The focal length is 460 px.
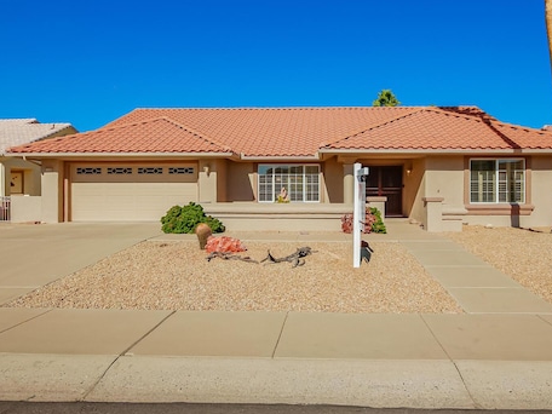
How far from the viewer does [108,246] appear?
478 inches

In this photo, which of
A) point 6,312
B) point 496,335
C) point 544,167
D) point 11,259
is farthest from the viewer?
point 544,167

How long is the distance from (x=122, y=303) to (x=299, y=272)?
3273 mm

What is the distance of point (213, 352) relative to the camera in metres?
5.17

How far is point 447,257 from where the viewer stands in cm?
1040

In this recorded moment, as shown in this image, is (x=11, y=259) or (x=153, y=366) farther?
(x=11, y=259)

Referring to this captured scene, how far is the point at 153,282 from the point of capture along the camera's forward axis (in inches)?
338

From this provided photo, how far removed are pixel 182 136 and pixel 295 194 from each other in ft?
17.0

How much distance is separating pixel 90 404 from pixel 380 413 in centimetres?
258

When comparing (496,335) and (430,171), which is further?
(430,171)

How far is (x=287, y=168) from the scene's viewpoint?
63.7 ft

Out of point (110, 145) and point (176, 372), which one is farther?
point (110, 145)

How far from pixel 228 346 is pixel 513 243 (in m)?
9.44

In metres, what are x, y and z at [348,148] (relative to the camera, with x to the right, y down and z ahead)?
(2.57, -2.09, 16.17)

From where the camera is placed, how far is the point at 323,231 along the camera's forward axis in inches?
580

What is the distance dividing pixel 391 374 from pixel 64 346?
369 cm

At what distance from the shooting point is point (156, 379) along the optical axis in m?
4.59

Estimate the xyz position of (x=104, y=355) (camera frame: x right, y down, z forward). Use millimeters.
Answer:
(-1845, 1605, 5129)

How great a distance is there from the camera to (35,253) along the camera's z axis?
1148cm

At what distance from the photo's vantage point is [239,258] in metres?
10.1

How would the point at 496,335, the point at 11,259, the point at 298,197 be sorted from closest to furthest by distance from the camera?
the point at 496,335, the point at 11,259, the point at 298,197

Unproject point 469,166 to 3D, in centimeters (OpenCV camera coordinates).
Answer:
(702, -147, 1623)

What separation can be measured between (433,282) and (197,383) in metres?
5.30
